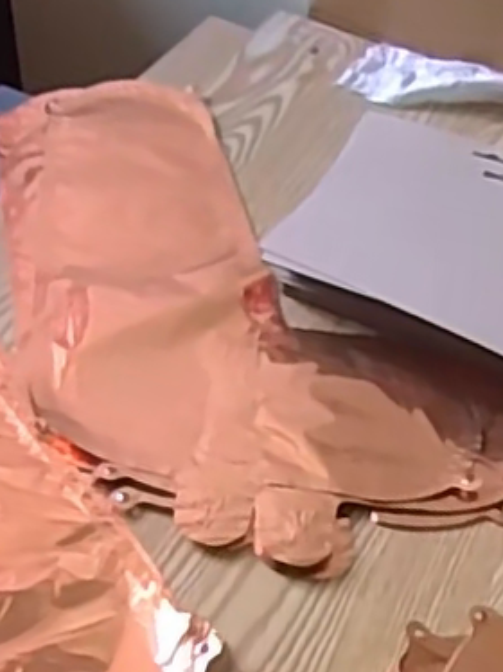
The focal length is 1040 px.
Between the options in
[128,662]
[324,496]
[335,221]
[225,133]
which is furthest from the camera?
[225,133]

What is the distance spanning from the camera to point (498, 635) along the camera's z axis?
501mm

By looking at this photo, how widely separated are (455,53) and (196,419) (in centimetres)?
43.7

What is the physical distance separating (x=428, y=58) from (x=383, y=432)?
1.309 feet

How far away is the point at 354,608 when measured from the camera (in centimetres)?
51.0

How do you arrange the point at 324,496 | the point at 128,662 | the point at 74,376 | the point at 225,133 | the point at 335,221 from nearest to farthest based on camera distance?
1. the point at 128,662
2. the point at 324,496
3. the point at 74,376
4. the point at 335,221
5. the point at 225,133

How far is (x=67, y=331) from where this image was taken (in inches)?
25.02

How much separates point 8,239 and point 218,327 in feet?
0.53

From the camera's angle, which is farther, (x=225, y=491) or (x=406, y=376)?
(x=406, y=376)

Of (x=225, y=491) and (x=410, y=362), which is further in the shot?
(x=410, y=362)

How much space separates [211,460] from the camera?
0.56m

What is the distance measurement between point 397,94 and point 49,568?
1.602 feet

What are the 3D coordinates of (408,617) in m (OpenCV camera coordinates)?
(0.077, 0.138, 0.507)

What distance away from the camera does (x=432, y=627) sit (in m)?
0.50

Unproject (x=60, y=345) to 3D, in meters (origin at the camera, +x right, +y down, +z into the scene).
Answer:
(-0.114, 0.006, 0.625)

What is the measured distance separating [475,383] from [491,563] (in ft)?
0.40

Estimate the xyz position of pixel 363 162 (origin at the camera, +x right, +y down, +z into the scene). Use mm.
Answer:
(76, -116, 707)

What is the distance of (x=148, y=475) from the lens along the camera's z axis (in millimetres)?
558

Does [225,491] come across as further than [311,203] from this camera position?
No

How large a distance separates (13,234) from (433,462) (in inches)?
12.62

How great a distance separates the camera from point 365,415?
1.940 feet

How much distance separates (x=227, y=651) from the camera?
0.49m

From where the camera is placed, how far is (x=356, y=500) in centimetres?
54.9
